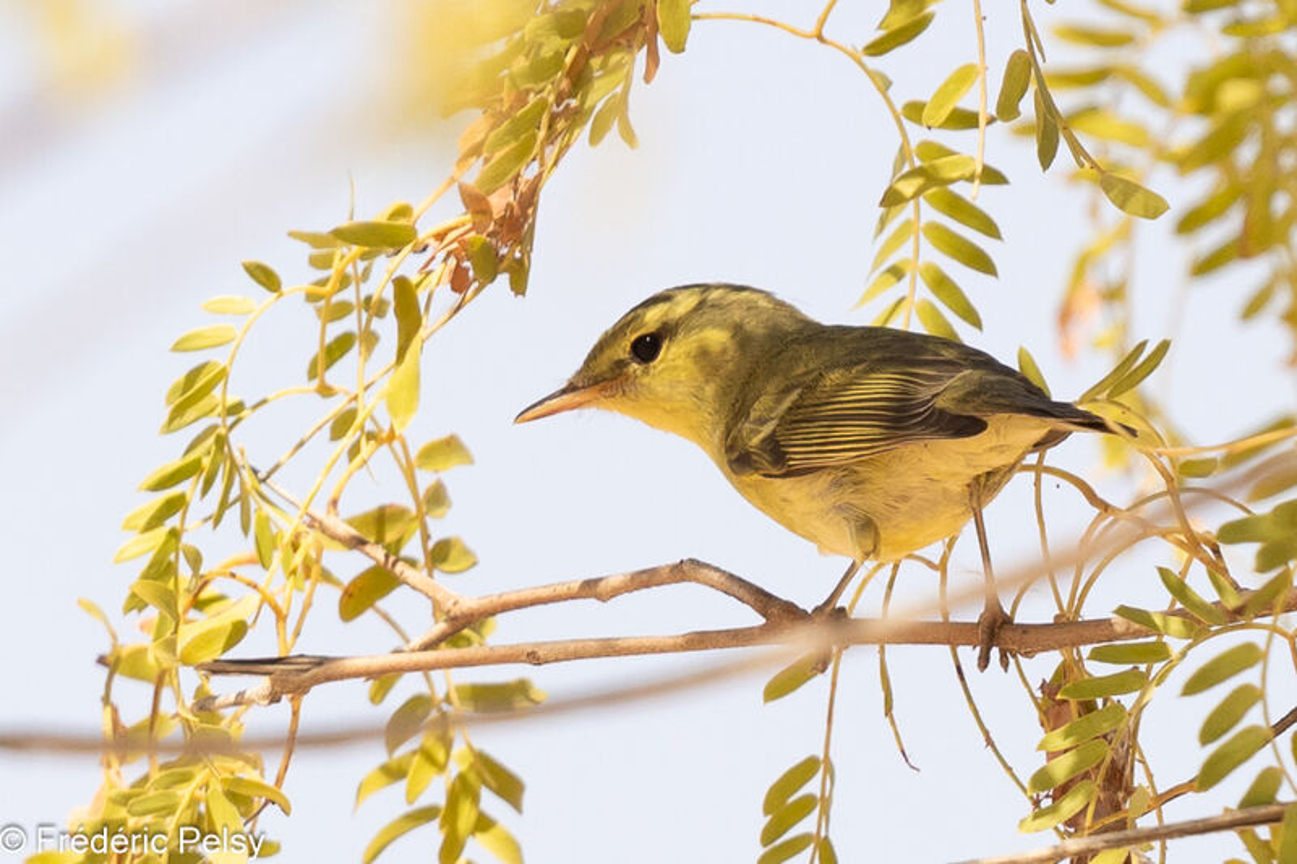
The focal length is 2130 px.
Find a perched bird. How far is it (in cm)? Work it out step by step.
Location: (827, 420)
Edges: (594, 347), (1109, 430)
Size in pixels = sqrt((1109 - 594)^2 + (430 - 347)^2) = 522 px
True size ≈ 7.3 cm
Distance = focal length * true size / size in pixels = 2130 * 7.3 / 522 = 29.8 cm
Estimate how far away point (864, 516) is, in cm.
28.4
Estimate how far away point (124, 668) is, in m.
0.260
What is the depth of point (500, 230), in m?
0.240
